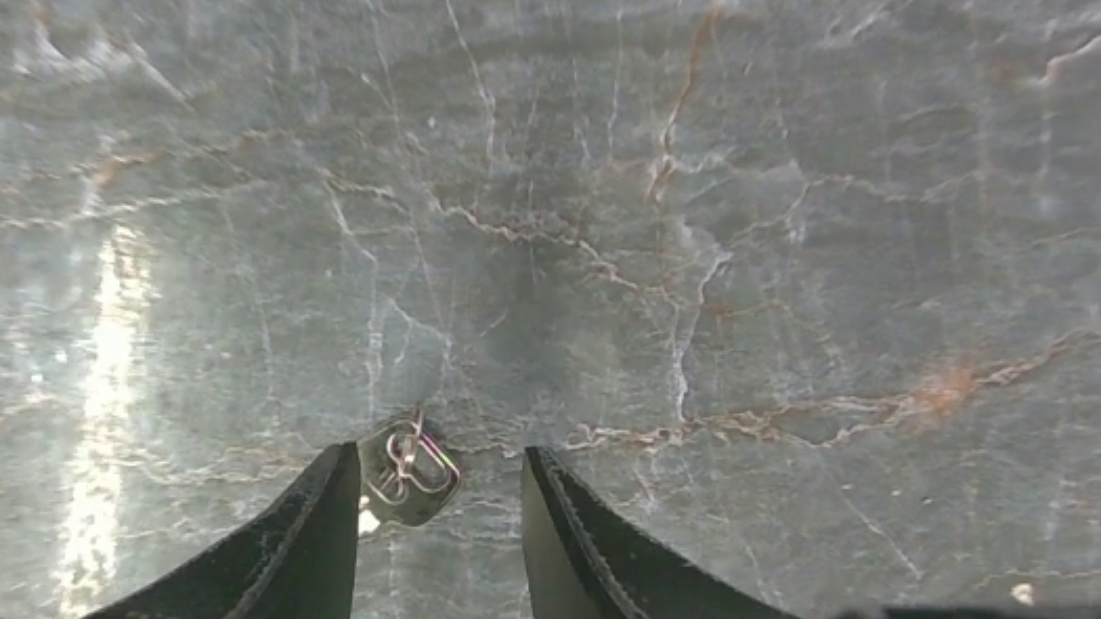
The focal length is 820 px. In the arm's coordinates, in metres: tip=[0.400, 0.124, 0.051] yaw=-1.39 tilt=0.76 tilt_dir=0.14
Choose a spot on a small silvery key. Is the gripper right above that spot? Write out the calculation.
Small silvery key: at (409, 475)
Spot straight below the gripper: (437, 424)
Offset right in the image ~ -0.006 m
Offset up in the image ~ -0.012 m
Image right, in the arm's axes = (cos(yaw), sin(yaw)) = (cos(-1.39), sin(-1.39)) = (0.180, -0.984)
Image up, in the arm's axes = (-sin(yaw), cos(yaw)) = (0.984, 0.180)
Move = offset right * image right + offset up * image up = -0.006 * (0.180, -0.984) + (-0.012) * (0.984, 0.180) = (-0.013, 0.004) m
Goal = tip + move = (0.400, 0.124) + (-0.013, 0.004) = (0.387, 0.128) m
Length of the move = sqrt((-0.013)**2 + 0.004**2) = 0.014 m
Lined up (within 0.02 m)? 0.014 < 0.02, so yes
